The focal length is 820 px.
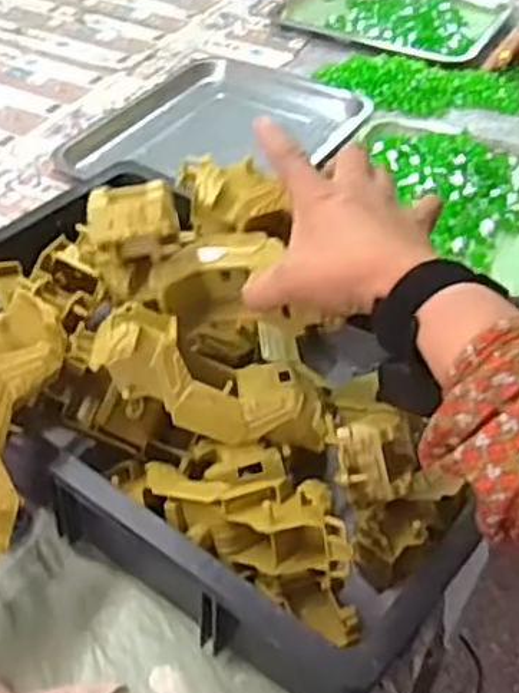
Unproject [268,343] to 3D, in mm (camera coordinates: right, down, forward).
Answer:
(6, -1, 635)

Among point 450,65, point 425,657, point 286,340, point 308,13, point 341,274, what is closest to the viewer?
point 341,274

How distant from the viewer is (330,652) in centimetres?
41.4

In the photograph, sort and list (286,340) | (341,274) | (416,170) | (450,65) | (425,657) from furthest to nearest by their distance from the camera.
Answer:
(450,65), (416,170), (286,340), (425,657), (341,274)

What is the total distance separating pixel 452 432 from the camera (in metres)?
0.396

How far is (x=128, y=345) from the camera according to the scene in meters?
0.501

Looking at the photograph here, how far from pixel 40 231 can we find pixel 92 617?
12.66 inches

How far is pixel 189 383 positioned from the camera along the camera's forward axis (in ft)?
1.691

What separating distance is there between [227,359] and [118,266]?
136 millimetres

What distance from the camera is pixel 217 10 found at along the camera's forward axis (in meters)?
1.268

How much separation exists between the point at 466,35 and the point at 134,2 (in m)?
0.496

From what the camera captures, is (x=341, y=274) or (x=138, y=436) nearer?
(x=341, y=274)

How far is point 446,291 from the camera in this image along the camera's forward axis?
1.424 feet

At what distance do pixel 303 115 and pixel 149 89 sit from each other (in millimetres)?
206

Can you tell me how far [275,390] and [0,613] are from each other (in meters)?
0.232

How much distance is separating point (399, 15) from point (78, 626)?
101.2cm

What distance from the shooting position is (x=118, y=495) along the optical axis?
18.71 inches

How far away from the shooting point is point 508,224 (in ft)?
2.818

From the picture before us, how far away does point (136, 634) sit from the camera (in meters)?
0.507

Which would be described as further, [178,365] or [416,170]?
[416,170]

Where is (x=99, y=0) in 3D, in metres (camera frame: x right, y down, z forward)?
(-0.250, -0.529, 1.281)

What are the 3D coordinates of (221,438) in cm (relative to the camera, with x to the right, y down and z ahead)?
(-2.5, 6.0, 52.7)
